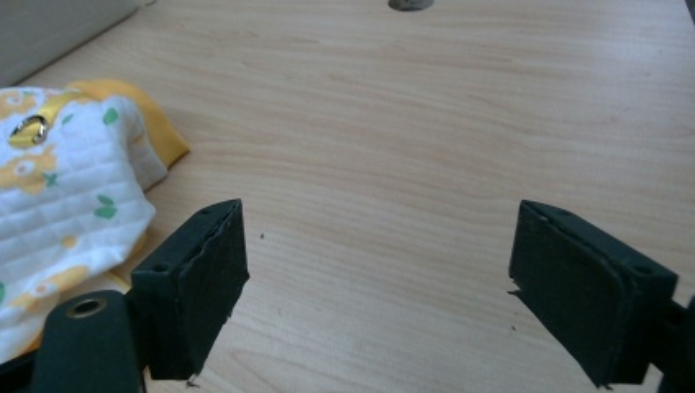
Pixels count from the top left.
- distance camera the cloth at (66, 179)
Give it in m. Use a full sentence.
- The camera sees the cloth at (66, 179) at a depth of 0.179m.
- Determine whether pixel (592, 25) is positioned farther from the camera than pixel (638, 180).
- Yes.
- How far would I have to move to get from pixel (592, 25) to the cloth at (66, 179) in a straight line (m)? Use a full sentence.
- Between pixel (592, 25) and the cloth at (66, 179), the distance is 0.415m.
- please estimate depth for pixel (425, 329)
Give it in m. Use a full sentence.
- Seen from the camera, pixel (425, 329) lies at a depth of 0.164m.
